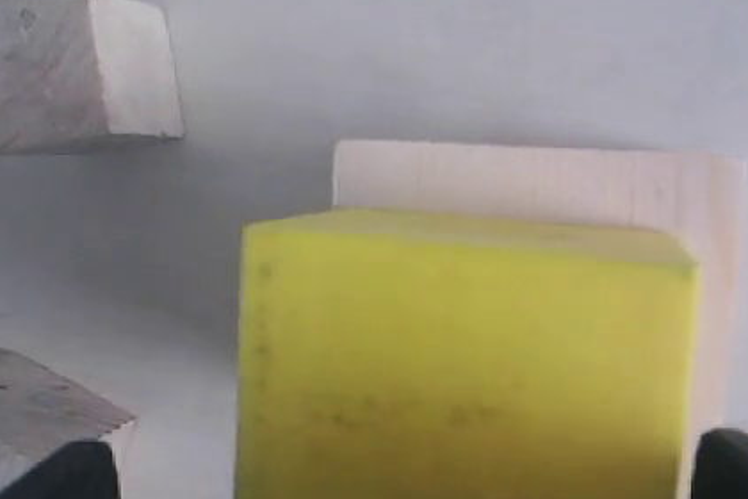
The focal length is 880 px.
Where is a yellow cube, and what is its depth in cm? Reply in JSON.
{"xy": [465, 387], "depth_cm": 11.5}
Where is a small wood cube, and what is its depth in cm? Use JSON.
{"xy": [73, 68], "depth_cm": 23.6}
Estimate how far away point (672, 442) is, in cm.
10.9
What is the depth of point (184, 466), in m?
0.289
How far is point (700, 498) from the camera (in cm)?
11.4
